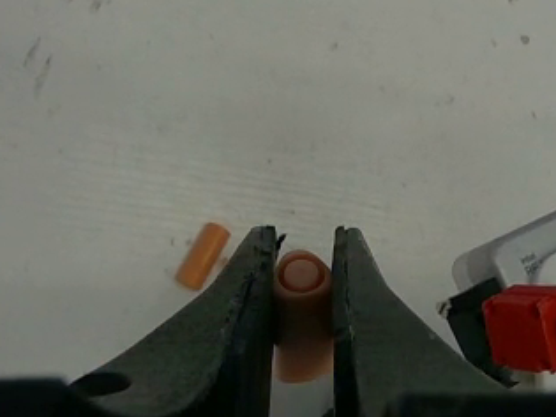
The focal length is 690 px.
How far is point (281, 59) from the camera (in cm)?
35.4
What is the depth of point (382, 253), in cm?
35.8
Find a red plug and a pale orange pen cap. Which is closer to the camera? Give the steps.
Red plug: at (530, 326), depth ≈ 18.5 cm
Pale orange pen cap: at (304, 285), depth ≈ 12.2 cm
Depths: 12.2 < 18.5
Answer: pale orange pen cap
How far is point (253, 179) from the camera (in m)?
0.337
